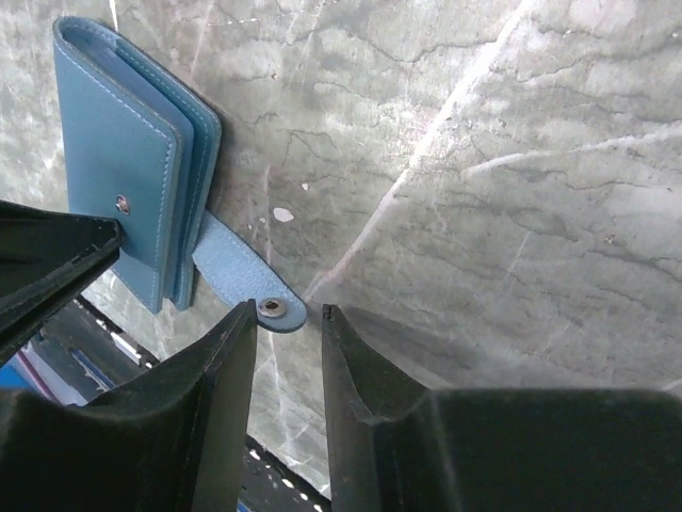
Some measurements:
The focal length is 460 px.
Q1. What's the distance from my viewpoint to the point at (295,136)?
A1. The z-distance from the camera to the point at (295,136) is 13.6cm.

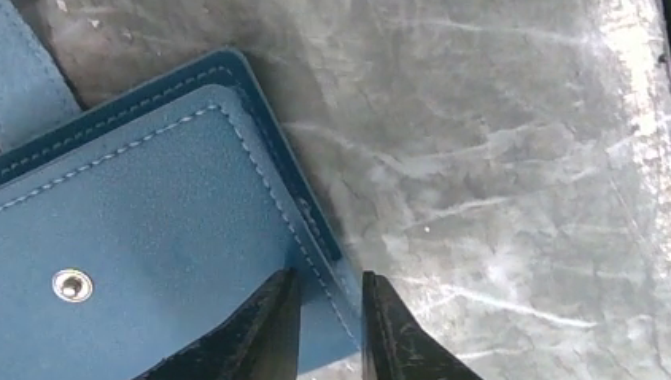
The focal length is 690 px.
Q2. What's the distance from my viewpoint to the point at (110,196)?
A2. The z-distance from the camera to the point at (110,196) is 14.8cm.

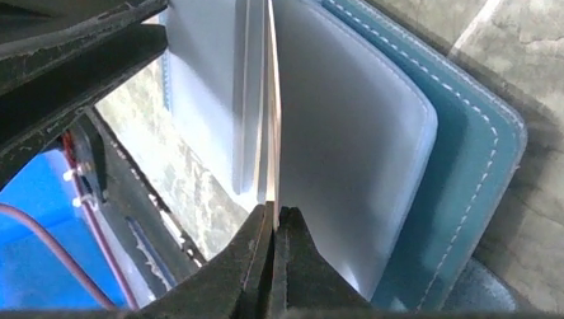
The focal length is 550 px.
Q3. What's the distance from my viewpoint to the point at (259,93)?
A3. The z-distance from the camera to the point at (259,93) is 16.5cm.

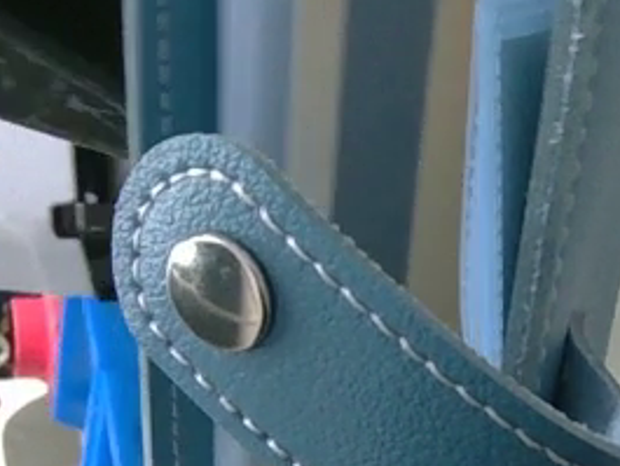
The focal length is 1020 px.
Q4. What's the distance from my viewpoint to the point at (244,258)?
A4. The z-distance from the camera to the point at (244,258) is 8.5cm.

